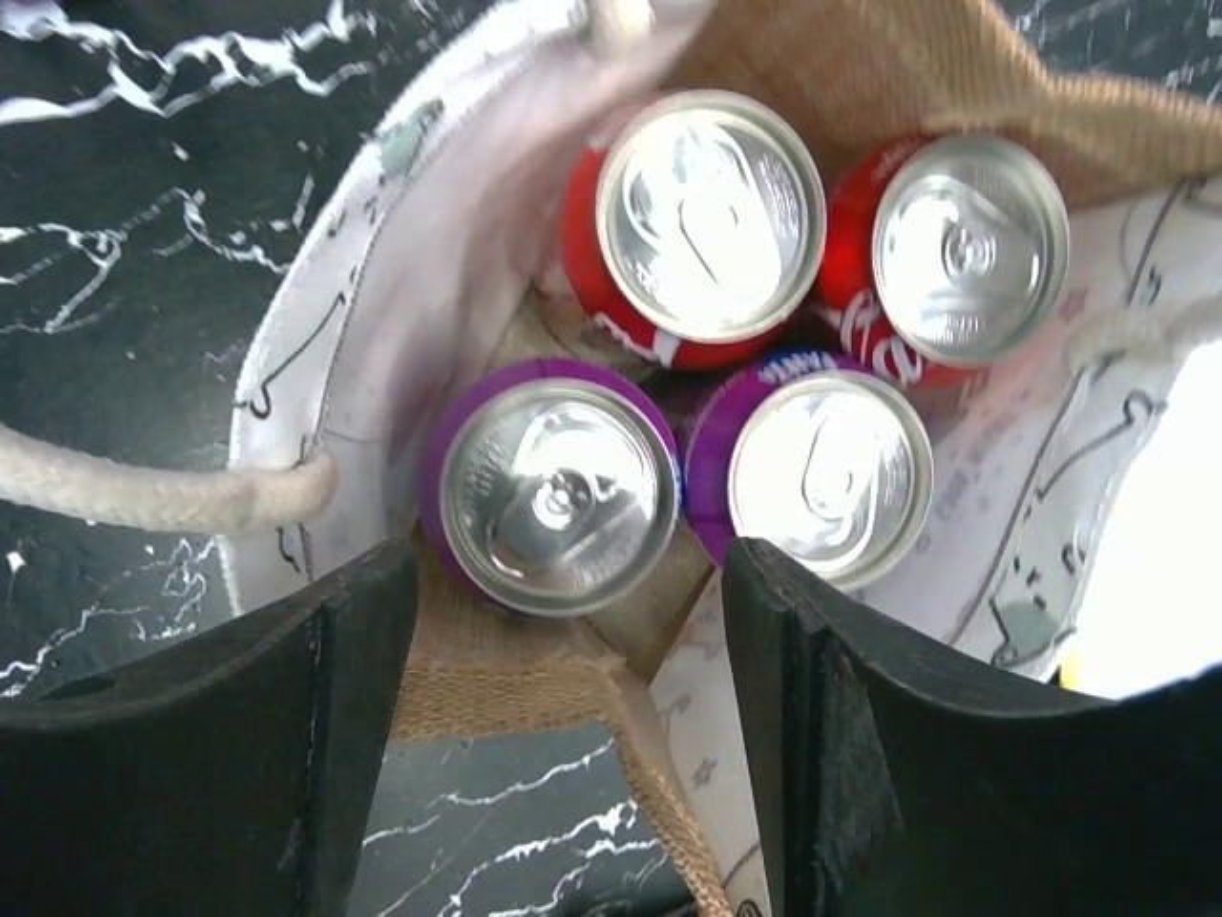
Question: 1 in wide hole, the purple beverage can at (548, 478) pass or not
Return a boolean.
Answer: false

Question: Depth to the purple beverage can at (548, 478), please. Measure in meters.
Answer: 0.169 m

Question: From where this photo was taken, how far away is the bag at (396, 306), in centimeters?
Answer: 16.6 cm

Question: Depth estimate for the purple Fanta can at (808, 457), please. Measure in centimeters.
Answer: 18.0 cm

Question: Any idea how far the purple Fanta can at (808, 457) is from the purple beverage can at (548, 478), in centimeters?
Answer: 6.2 cm

